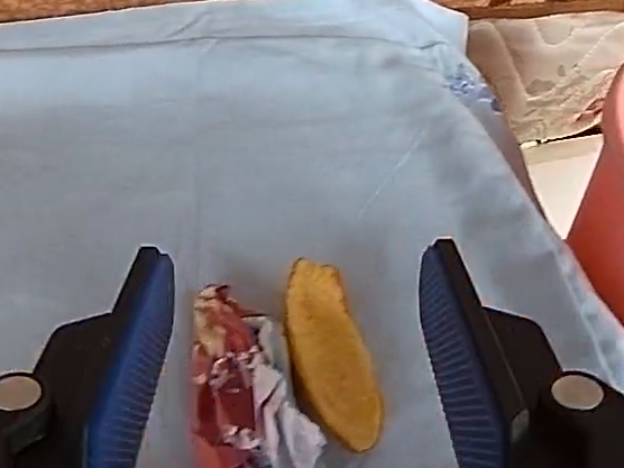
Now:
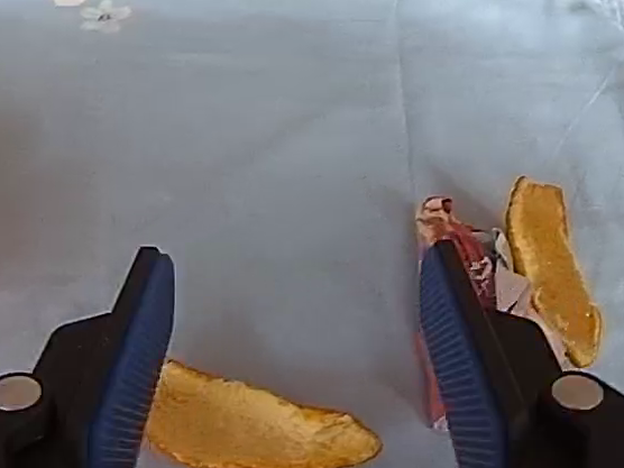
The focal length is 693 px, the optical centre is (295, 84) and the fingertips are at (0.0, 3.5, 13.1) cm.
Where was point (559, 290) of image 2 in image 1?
[347, 370]
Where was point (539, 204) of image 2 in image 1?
[319, 286]
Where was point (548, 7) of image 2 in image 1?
[358, 66]
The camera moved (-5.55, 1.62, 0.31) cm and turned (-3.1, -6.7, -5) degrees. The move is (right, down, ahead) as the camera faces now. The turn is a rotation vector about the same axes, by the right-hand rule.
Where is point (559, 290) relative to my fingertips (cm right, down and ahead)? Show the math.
Same point in image 1: (347, 370)
Lens distortion: too large to triangulate
Depth by eye ≈ 20.7 cm
Right of the camera ≈ 8.6 cm
Down from the camera ≈ 6.7 cm
Offset = (right, down, depth) − fingertips = (8.6, 6.7, 20.7) − (0.0, 3.5, 13.1) = (8.6, 3.2, 7.6) cm
Between the fingers? no
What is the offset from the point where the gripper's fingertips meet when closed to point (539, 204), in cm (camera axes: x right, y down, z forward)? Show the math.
Same point in image 1: (319, 286)
Lens distortion: too large to triangulate
Depth by eye ≈ 22.8 cm
Right of the camera ≈ 8.5 cm
Down from the camera ≈ 4.2 cm
Offset = (right, down, depth) − fingertips = (8.5, 4.2, 22.8) − (0.0, 3.5, 13.1) = (8.5, 0.7, 9.7) cm
Between the fingers? no
